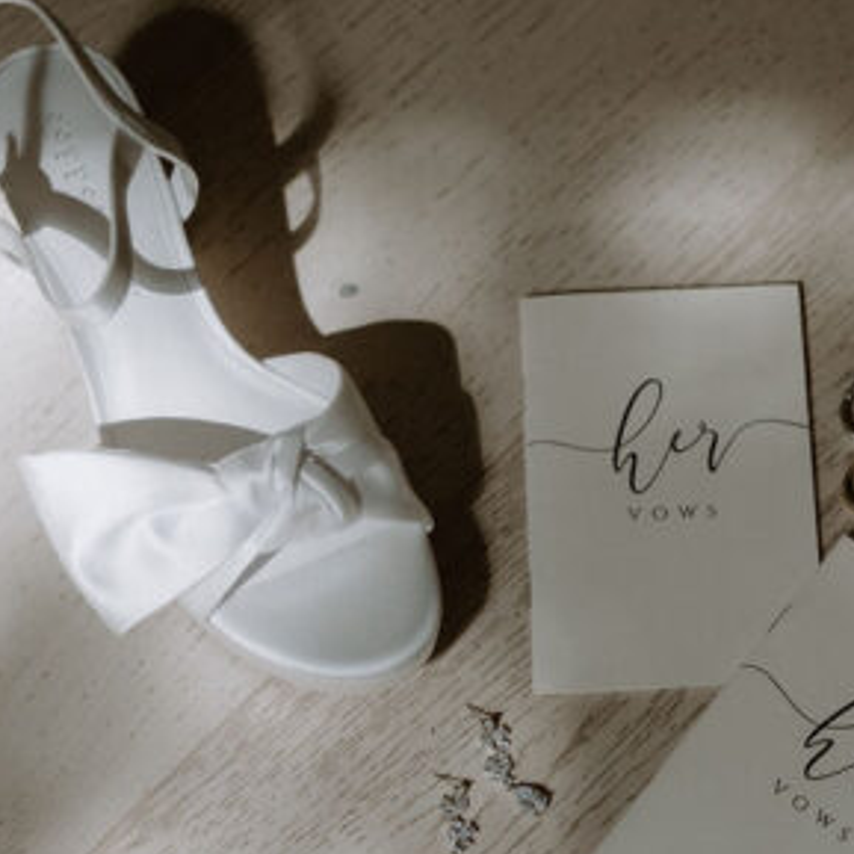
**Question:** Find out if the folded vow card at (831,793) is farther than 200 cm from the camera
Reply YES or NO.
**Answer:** NO

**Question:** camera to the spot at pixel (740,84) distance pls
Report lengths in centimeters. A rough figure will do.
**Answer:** roughly 98 cm

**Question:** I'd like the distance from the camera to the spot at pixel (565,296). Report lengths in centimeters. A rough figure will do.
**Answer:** roughly 95 cm

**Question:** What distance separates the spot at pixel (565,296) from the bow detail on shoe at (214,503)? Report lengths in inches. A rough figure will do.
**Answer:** roughly 6 in

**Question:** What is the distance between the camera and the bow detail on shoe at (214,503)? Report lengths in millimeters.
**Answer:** roughly 862 mm

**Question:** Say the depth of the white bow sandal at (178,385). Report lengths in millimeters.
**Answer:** roughly 908 mm

